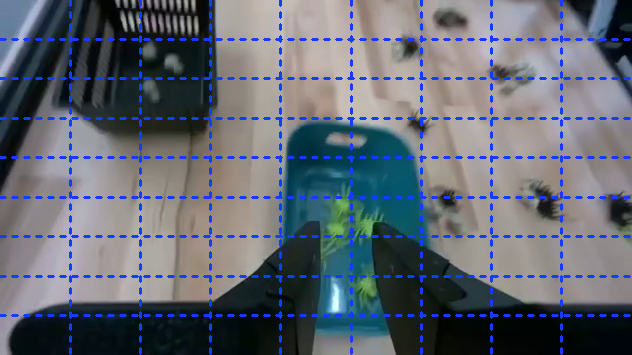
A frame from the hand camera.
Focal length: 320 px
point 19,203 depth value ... 23.6 centimetres
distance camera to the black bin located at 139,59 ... 31.5 centimetres
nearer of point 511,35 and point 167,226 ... Point 167,226
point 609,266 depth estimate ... 31.6 centimetres
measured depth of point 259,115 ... 31.8 centimetres
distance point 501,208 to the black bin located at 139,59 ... 39.3 centimetres
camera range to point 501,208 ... 32.4 centimetres
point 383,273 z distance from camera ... 9.2 centimetres
